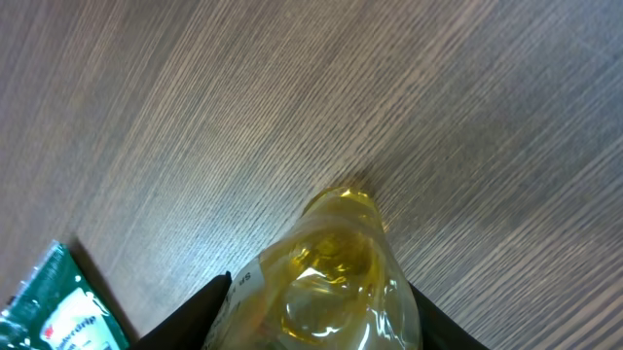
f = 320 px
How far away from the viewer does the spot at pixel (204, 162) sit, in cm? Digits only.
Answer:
21.6
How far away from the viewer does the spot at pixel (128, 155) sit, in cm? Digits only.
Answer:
23.7
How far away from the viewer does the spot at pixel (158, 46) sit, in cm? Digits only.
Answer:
22.2
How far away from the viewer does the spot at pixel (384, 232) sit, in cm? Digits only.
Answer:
18.1
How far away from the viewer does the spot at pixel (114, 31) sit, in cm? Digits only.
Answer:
23.4
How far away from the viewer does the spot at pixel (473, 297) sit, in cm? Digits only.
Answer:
16.8
